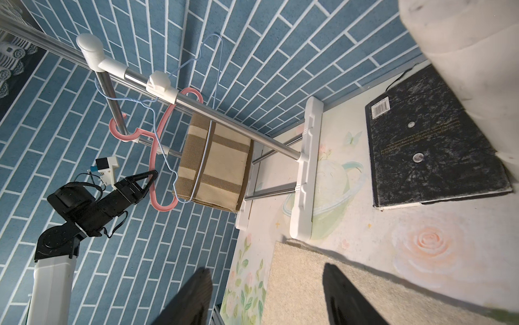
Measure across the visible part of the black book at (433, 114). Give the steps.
Physical size ≈ 22.0 cm
Edge pixels: (428, 66), (443, 200)
Size in pixels = √((443 − 428)² + (200 − 66)²) = 135 px
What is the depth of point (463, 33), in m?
0.088
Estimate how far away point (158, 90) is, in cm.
32.0
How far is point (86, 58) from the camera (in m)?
0.284
